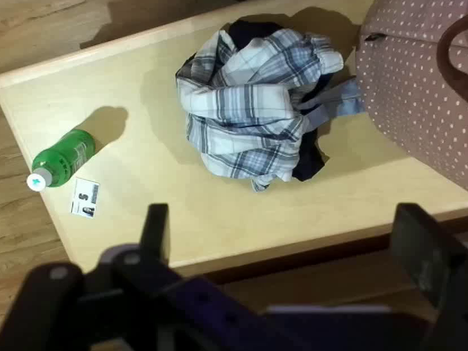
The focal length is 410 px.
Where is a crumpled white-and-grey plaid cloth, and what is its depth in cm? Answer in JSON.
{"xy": [246, 109], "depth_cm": 62.8}
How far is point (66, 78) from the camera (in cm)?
79.4
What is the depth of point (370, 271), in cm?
109.2
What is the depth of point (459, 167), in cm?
47.8
